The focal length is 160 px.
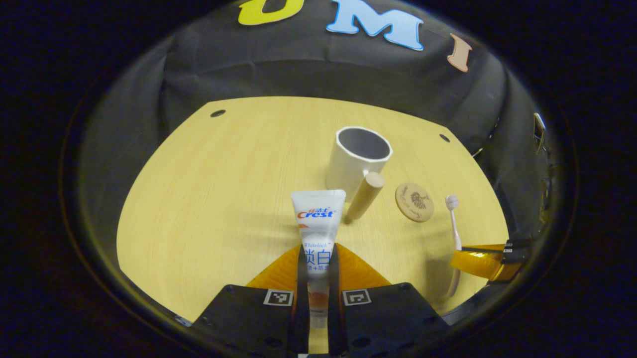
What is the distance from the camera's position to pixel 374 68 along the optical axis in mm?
437

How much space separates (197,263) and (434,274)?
0.432m

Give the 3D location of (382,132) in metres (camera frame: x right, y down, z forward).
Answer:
(0.209, -0.188, 0.466)

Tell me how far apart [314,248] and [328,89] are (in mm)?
660

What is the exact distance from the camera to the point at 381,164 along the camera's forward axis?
214mm

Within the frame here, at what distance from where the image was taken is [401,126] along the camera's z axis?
52.2cm

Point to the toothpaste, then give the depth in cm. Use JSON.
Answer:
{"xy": [318, 224], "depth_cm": 13.3}

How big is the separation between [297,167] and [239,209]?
154mm

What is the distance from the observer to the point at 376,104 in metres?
0.591

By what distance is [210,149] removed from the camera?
34.7 cm

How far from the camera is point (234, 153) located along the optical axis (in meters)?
0.346

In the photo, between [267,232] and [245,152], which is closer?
[267,232]

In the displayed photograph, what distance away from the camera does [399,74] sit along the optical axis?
0.441m

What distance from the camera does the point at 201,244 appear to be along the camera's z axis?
199 millimetres

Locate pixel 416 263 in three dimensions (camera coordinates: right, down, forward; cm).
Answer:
(18.0, 16.9, 21.7)

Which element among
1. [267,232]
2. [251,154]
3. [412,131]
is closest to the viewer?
[267,232]

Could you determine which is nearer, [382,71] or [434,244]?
[434,244]

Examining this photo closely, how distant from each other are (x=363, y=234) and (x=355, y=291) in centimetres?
19.9
